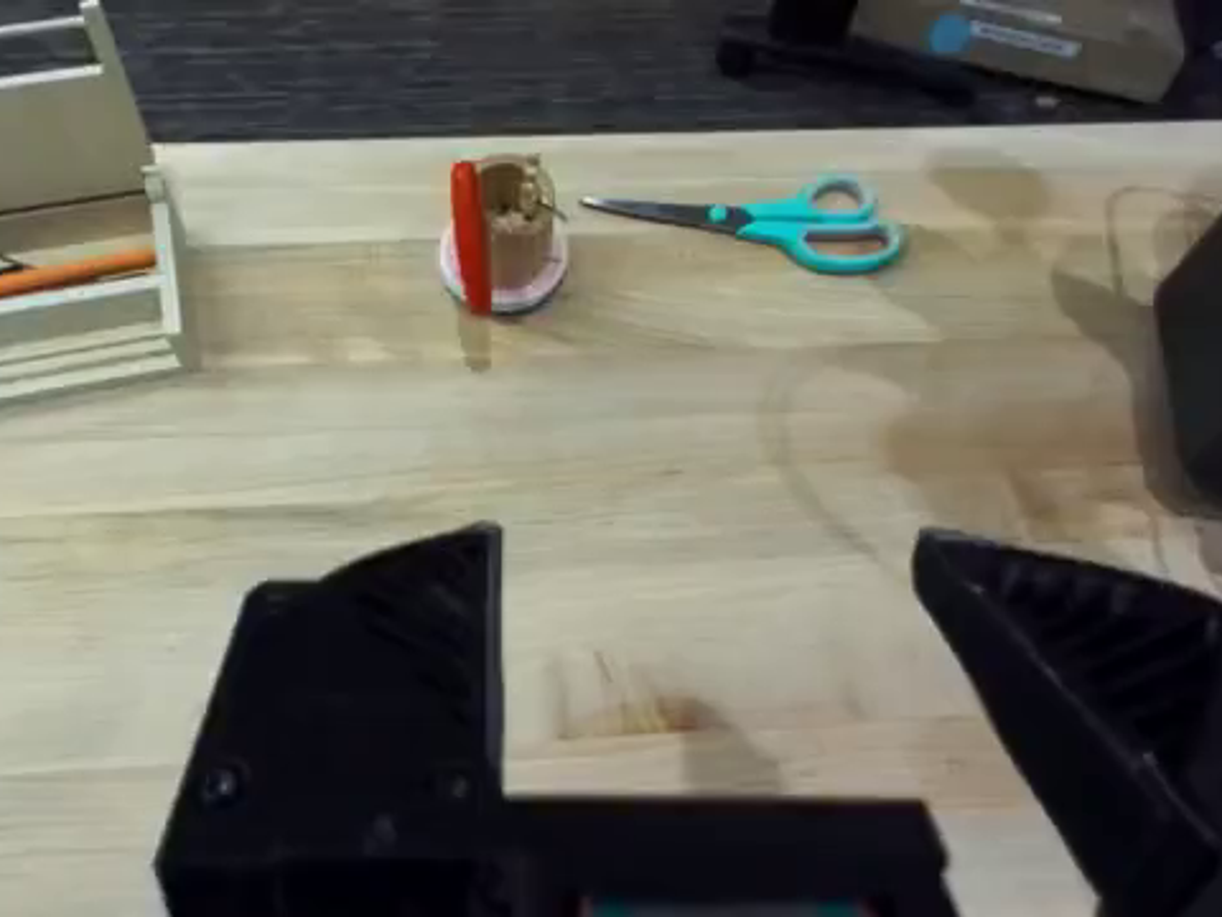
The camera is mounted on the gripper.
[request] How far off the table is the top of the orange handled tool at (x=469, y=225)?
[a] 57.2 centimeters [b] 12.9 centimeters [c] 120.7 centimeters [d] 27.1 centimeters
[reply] b
